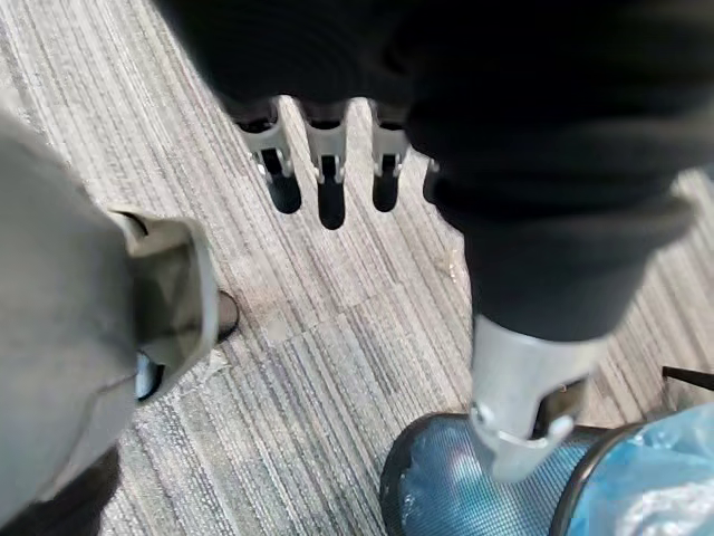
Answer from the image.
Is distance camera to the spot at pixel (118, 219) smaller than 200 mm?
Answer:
yes
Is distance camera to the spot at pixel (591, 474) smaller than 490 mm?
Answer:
yes
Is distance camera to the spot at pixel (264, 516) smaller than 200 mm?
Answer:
no
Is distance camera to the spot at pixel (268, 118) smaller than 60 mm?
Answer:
no
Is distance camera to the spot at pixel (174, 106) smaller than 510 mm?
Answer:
yes
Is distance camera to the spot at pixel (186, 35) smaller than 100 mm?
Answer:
yes
